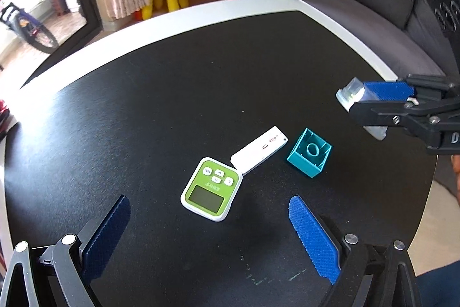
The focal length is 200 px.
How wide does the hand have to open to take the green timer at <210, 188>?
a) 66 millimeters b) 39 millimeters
b) 39 millimeters
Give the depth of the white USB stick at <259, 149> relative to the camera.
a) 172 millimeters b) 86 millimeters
a) 172 millimeters
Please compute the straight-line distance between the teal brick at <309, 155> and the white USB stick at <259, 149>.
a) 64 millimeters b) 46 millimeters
b) 46 millimeters
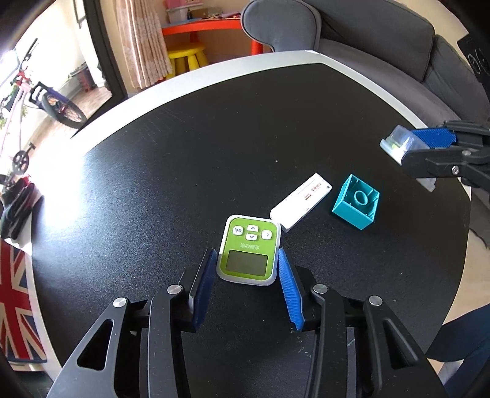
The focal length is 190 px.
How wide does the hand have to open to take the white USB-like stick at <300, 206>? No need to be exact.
20 millimeters
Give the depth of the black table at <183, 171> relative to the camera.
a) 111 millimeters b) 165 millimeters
b) 165 millimeters
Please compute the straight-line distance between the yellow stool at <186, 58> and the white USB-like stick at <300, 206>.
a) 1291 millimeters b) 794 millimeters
a) 1291 millimeters
